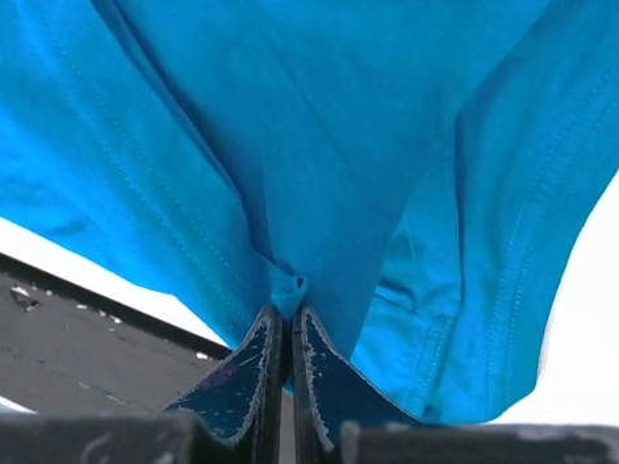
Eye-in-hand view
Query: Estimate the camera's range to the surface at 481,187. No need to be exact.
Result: ~19 cm
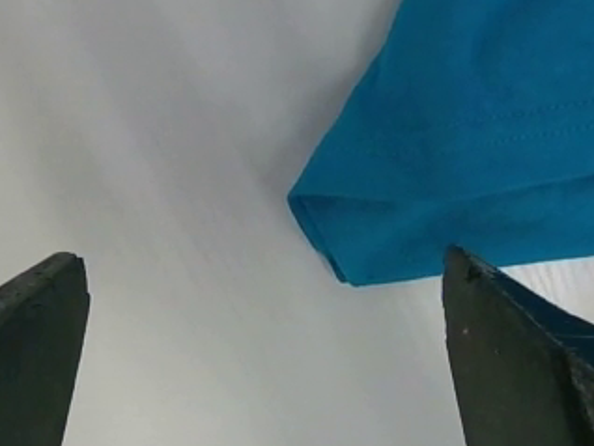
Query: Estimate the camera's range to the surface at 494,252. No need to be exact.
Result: ~23 cm
